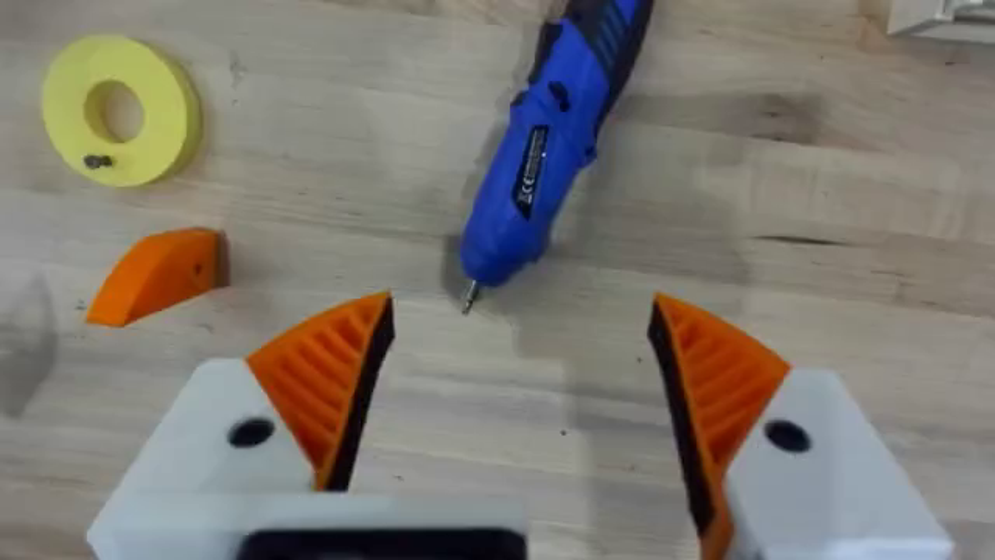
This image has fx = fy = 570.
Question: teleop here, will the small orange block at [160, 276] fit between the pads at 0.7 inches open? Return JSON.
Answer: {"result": false}

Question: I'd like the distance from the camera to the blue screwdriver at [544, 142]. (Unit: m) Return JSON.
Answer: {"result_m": 0.312}

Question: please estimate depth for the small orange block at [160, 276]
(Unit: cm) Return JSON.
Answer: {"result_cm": 31.4}

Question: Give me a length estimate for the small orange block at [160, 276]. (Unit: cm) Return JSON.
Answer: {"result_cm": 8.8}

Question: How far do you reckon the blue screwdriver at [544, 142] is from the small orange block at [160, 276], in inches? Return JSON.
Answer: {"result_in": 8.8}

